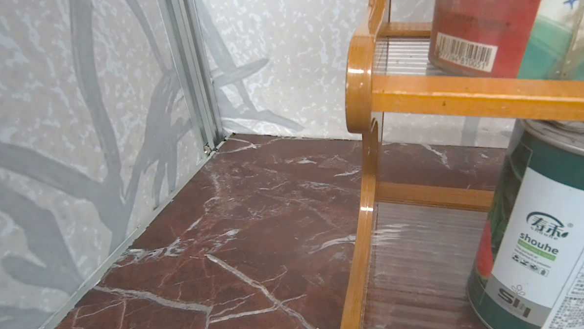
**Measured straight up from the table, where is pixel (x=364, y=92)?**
15.9 centimetres

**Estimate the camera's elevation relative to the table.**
20.5 centimetres

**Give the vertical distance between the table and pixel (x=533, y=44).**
17.1 centimetres

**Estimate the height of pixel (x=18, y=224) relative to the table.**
3.6 centimetres

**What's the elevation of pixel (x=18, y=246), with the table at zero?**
2.2 centimetres

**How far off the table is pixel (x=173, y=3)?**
15.6 centimetres

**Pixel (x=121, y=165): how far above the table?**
2.3 centimetres

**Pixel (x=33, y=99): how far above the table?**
11.3 centimetres

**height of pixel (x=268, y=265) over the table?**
0.0 centimetres

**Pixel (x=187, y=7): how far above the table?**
15.0 centimetres

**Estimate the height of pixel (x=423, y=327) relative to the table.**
0.0 centimetres

